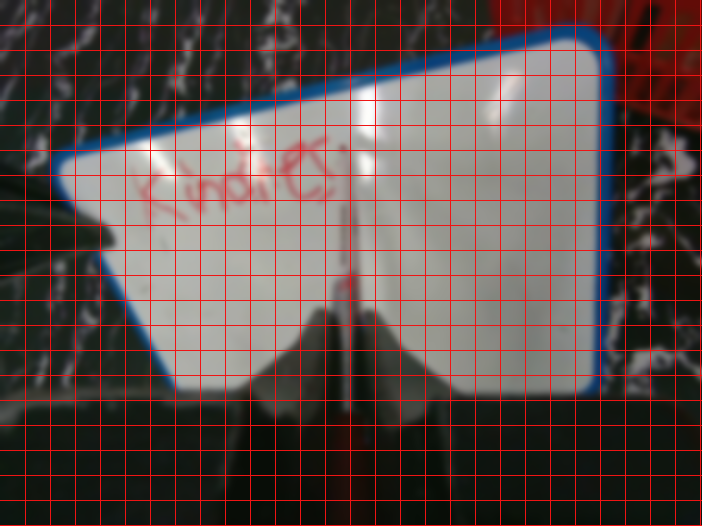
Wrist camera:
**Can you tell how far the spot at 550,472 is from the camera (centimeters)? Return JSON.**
{"result_cm": 3.1}

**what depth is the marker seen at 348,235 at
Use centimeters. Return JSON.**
{"result_cm": 16.2}

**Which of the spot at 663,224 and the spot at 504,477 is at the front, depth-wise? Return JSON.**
{"result": "spot at 504,477"}

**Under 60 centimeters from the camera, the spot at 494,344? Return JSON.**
{"result": true}

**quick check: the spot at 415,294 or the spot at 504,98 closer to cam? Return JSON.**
{"result": "spot at 504,98"}

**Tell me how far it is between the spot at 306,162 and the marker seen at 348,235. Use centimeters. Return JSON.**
{"result_cm": 7.3}

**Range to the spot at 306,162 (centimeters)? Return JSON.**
{"result_cm": 21.8}

